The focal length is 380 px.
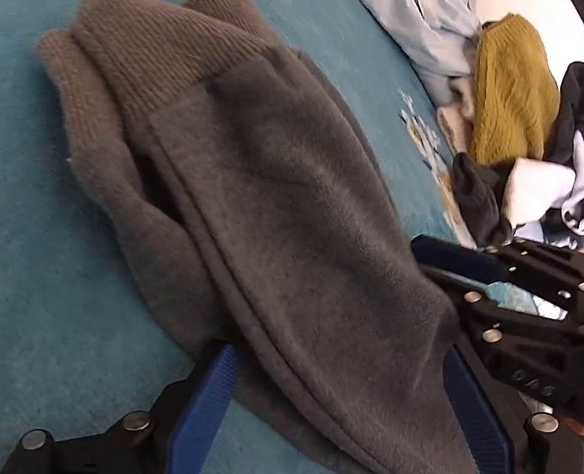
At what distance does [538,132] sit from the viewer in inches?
18.00

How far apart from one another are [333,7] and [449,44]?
0.196 metres

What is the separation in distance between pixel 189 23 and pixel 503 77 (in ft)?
1.576

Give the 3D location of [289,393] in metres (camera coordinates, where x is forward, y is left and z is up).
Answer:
(0.121, 0.002, -0.053)

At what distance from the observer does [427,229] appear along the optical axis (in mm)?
307

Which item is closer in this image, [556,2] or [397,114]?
[397,114]

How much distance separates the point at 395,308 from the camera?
0.456 ft

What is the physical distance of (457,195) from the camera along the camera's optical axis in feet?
1.298

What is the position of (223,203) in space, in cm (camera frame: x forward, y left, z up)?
(10.9, 2.0, 1.0)

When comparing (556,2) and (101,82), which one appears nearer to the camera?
(101,82)

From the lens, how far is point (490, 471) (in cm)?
6.6

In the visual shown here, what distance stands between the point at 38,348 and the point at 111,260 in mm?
37

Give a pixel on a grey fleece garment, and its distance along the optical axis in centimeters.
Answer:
(279, 193), 11.8 centimeters

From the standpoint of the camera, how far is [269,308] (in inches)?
4.47

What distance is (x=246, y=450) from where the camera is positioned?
0.119 m

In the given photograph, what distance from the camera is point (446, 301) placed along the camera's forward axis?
0.152 meters

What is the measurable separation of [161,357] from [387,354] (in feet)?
0.286

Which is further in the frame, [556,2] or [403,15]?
[556,2]
